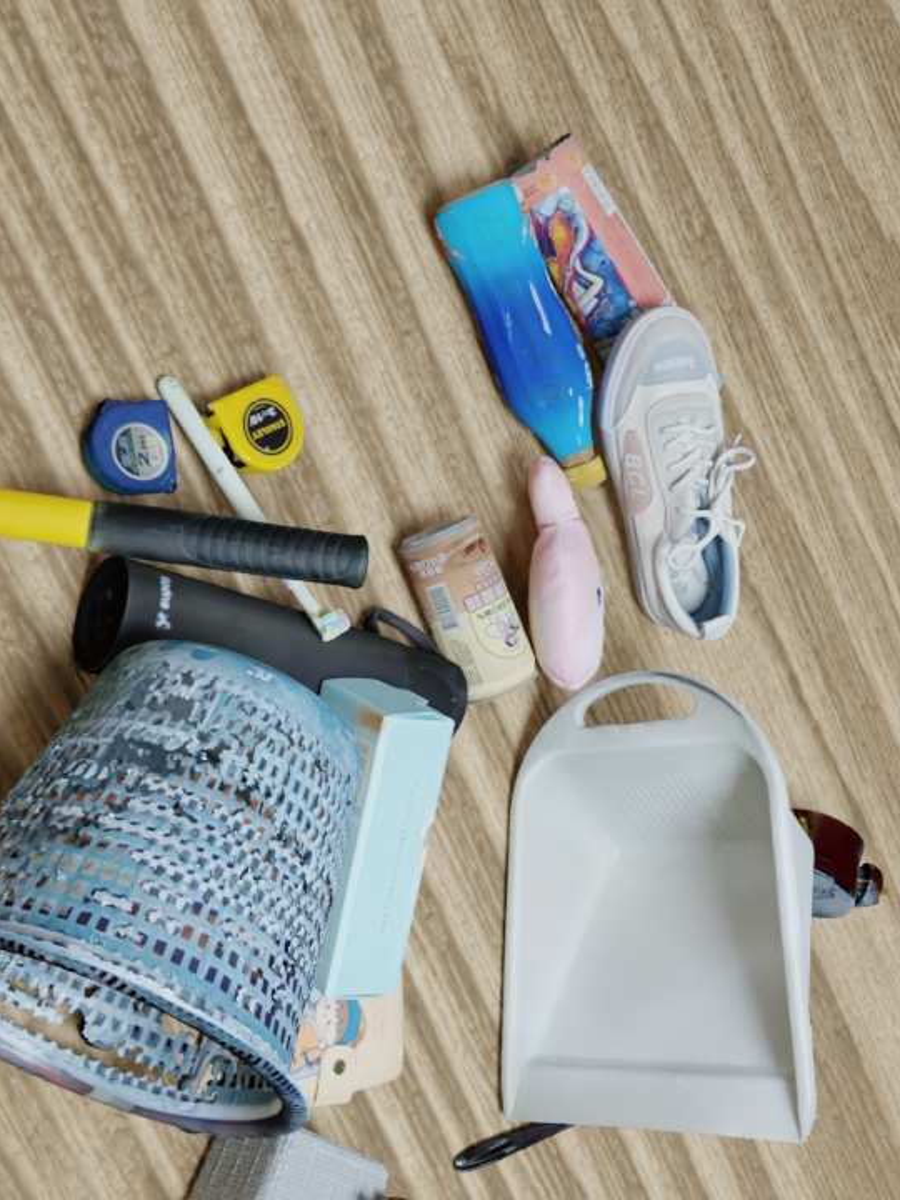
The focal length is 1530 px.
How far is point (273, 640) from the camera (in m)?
0.892
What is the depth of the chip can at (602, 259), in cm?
112.0
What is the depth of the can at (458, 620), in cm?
101.4
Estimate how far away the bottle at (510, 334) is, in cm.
107.0
